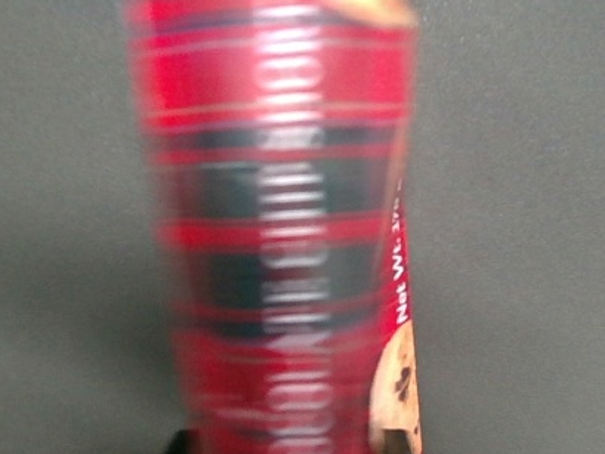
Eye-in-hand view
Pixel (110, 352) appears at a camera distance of 178 mm.
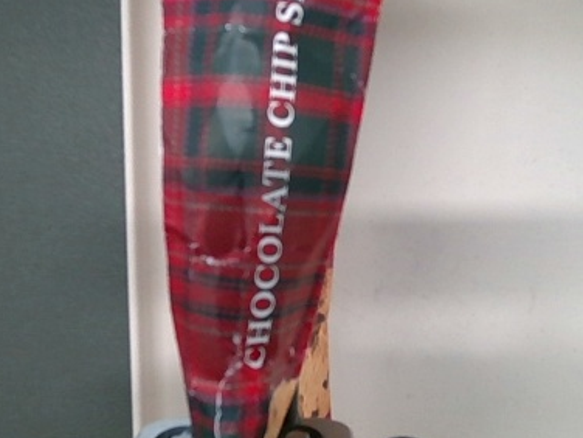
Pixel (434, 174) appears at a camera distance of 225 mm.
